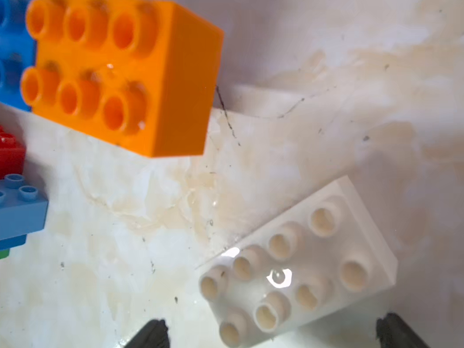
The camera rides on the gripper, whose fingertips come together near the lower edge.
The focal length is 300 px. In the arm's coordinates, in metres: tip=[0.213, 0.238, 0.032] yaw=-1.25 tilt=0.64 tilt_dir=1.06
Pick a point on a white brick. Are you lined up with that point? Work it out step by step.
White brick: pixel (299, 263)
Where the gripper would land, going straight down: (278, 334)
Offset right in the picture ≈ 0.006 m
Offset up in the picture ≈ 0.022 m
Picture right, in the arm's axes = (cos(yaw), sin(yaw)) = (cos(-1.25), sin(-1.25)) = (0.315, -0.949)
Picture up, in the arm's axes = (-sin(yaw), cos(yaw)) = (0.949, 0.315)
Move = offset right * picture right + offset up * picture up = 0.006 * (0.315, -0.949) + 0.022 * (0.949, 0.315) = (0.023, 0.001) m
Goal = tip + move = (0.213, 0.238) + (0.023, 0.001) = (0.236, 0.239) m
Length of the move = sqrt(0.023^2 + 0.001^2) = 0.023 m
Lined up (within 0.02 m)? 0.023 >= 0.02, so no
